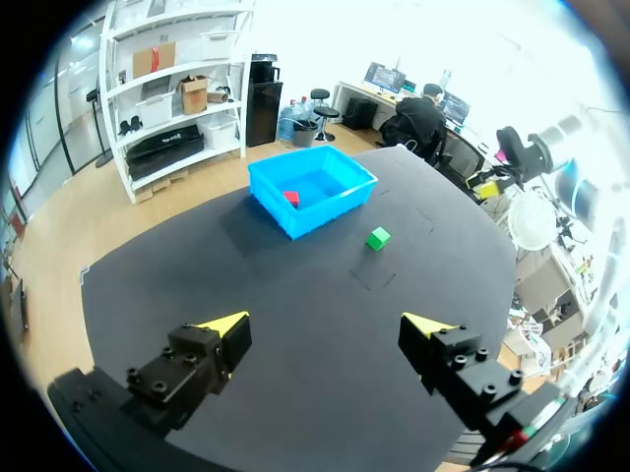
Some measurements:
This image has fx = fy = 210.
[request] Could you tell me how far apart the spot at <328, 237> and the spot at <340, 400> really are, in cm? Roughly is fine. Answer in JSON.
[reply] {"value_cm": 28}
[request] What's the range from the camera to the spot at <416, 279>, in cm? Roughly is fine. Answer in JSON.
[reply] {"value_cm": 37}
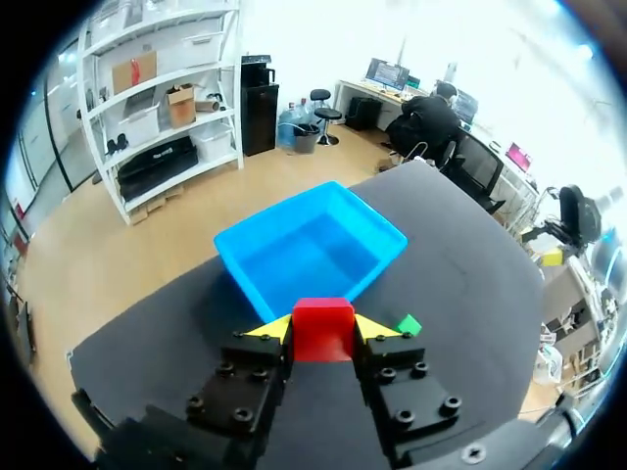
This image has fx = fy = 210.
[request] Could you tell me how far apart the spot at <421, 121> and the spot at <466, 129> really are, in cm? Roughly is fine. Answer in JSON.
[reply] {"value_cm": 102}
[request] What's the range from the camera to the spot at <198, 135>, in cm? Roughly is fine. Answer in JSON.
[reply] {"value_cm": 127}
